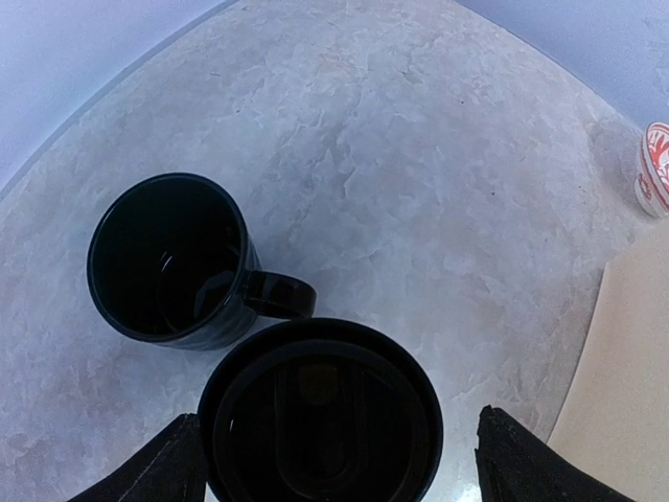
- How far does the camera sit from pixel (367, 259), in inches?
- 10.2 inches
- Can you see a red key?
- no
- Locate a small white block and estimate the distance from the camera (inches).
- can't see any small white block
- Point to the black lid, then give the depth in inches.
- (320, 418), 4.5 inches
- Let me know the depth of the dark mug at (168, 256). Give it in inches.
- 8.8 inches
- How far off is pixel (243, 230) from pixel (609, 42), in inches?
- 20.1 inches
